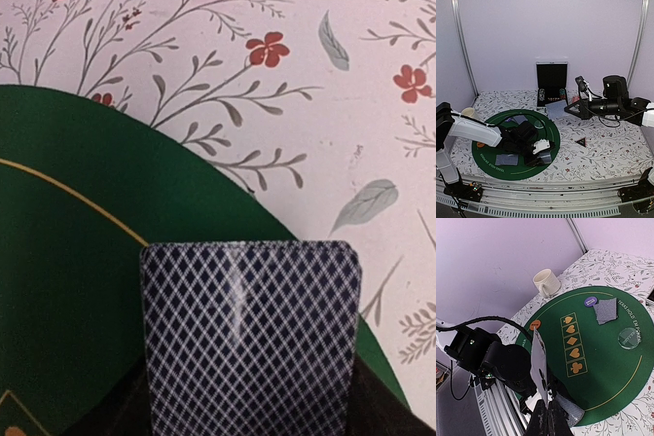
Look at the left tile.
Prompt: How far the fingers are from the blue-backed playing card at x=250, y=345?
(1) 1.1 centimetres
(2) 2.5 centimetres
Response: (2)

